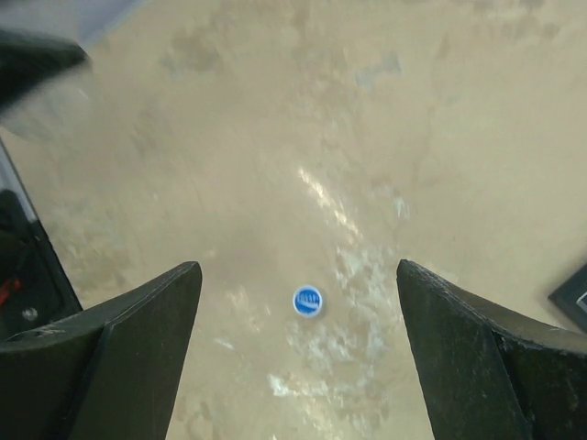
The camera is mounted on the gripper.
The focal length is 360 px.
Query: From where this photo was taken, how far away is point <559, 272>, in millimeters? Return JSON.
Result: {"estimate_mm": 316}
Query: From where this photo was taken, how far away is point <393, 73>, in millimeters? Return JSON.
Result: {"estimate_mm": 408}
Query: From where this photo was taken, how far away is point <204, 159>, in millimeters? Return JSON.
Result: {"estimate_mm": 431}
